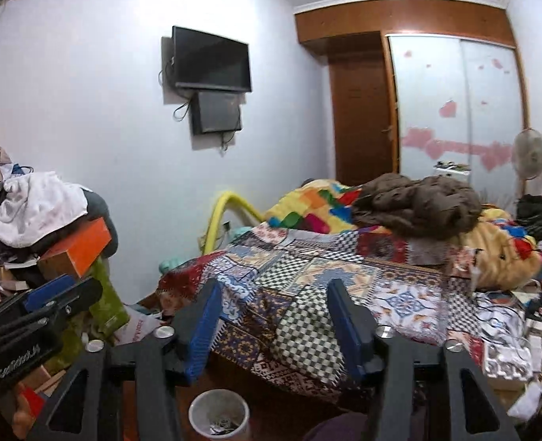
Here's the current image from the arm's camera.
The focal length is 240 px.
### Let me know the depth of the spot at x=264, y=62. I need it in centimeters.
189.3

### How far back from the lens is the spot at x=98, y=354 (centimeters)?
6.4

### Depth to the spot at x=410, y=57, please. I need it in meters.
1.730

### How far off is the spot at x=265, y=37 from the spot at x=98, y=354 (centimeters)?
251.3

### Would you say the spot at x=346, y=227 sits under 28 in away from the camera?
No

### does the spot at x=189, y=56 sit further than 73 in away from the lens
No

